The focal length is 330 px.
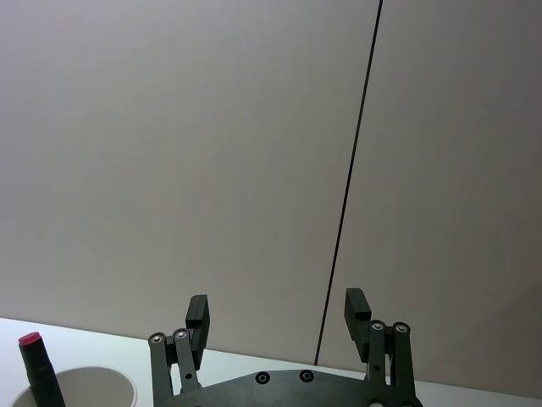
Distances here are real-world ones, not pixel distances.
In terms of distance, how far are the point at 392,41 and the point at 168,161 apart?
0.329 m

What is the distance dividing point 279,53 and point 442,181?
272 millimetres

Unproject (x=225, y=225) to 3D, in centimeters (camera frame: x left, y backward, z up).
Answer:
(6.2, -47.5, -3.0)

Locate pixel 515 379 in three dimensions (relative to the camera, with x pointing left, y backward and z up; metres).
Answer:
(-0.366, -0.492, -0.261)

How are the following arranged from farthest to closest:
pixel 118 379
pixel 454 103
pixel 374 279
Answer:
pixel 374 279 > pixel 454 103 > pixel 118 379

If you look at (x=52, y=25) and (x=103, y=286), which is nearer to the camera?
(x=52, y=25)

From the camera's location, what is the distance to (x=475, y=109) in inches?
16.58

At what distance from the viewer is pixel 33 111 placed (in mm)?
453

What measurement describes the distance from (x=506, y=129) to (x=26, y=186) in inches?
25.91

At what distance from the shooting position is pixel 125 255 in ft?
1.613

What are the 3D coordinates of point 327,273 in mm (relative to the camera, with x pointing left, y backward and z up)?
(-84, -480, -100)

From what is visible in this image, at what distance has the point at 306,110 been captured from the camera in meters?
0.438

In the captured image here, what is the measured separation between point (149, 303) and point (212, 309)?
0.098m

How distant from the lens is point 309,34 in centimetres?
41.8

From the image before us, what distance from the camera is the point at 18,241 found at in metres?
0.492

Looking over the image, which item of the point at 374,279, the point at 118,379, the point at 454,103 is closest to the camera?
the point at 118,379

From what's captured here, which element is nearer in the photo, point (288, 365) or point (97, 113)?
point (97, 113)

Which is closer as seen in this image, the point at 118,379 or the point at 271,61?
the point at 118,379

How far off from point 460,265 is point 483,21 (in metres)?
0.314

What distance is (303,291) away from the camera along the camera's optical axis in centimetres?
48.8

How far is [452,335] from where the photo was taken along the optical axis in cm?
48.5

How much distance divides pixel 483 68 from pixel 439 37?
6.7cm

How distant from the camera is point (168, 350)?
0.431 ft
